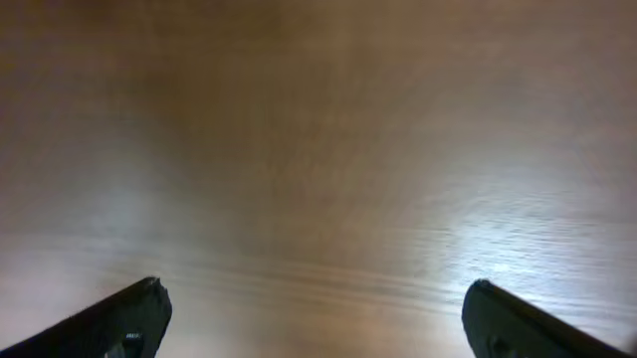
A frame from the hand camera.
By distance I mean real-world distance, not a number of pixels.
From the point at (320, 32), how far is the point at (440, 129)? Reply in plain English. -> Straight-line distance, the point at (320, 32) to the point at (440, 129): 8.6 cm.
I'm wondering how far the point at (344, 318) is from the point at (564, 29). Use a full sentence. -> Measured point to point, the point at (564, 29) and the point at (344, 318) are 22.7 cm apart.
Estimate depth: the point at (440, 129). Use a full sentence. -> The distance between the lens and the point at (440, 129) is 18.4 cm.
How far would I have to move to get from the point at (199, 212) to the point at (328, 30) in a straight line? Use a full sentence. -> Going straight from the point at (199, 212) to the point at (328, 30) covers 15.0 cm.
I'd like the distance from the camera to the point at (320, 32). Use a full sentence. -> The point at (320, 32) is at a depth of 17.4 cm.
So how far away from us is the point at (566, 141) in this picture? Use a full sentence. -> Measured from the camera, the point at (566, 141) is 17.7 cm away.
Tell me the distance from the viewpoint to the point at (328, 30). Use a full sentence. -> Seen from the camera, the point at (328, 30) lies at a depth of 17.3 cm.
Report the depth difference of the point at (199, 212) with respect to the point at (564, 29). Use a full sentence. -> The point at (199, 212) is more remote from the camera than the point at (564, 29) by 7.5 cm.
